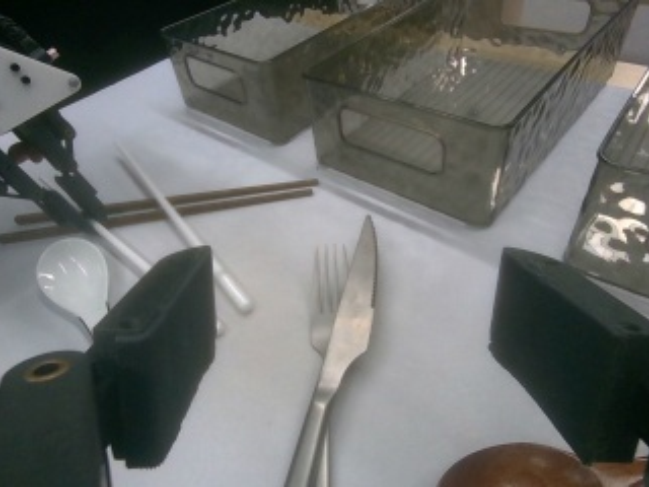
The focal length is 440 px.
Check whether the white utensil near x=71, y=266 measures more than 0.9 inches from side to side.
Yes
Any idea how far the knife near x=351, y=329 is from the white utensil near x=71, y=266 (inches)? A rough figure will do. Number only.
8
